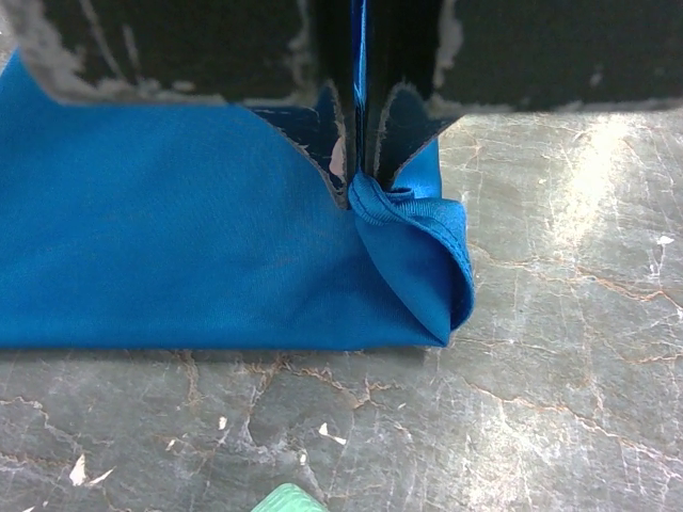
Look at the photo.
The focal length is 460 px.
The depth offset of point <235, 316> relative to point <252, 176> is -3.3 centimeters.
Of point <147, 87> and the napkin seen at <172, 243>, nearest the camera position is point <147, 87>.
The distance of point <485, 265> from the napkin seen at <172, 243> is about 11.9 centimeters.
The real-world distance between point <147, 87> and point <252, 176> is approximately 16.2 centimeters.
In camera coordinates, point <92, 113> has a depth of 20.6 centimeters.
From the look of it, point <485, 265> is 17.3 centimeters from the camera.
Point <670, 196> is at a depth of 19.1 centimeters.
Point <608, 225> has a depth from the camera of 18.3 centimeters.
